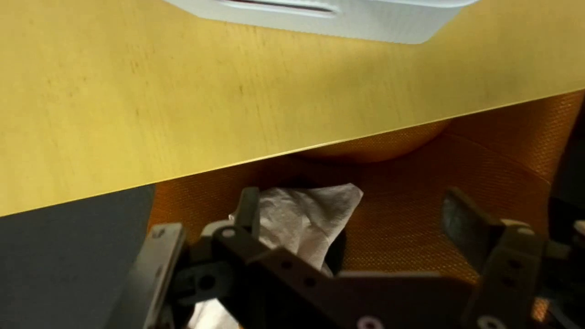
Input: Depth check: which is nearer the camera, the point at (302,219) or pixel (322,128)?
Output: Pixel (322,128).
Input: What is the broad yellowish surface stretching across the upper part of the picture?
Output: It looks like a wooden tabletop.
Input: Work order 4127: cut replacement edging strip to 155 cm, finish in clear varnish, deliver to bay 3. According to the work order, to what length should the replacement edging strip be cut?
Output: 155 cm
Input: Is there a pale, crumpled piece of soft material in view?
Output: Yes, there is a pale, crumpled piece of soft material.
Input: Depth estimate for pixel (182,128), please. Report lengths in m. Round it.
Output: Around 0.41 meters.
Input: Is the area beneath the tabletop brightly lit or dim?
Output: Dim and shadowy
